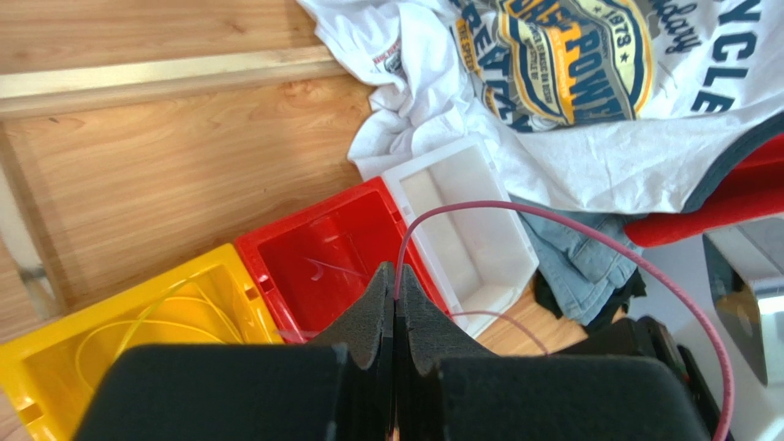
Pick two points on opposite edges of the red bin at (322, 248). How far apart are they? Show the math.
Real size: about 11.7 cm
Edges: (262, 293), (403, 220)
Size in the image = sqrt((403 - 262)^2 + (293 - 220)^2) = 159 px
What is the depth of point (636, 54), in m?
0.328
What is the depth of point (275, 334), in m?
0.248
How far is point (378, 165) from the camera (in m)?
0.371
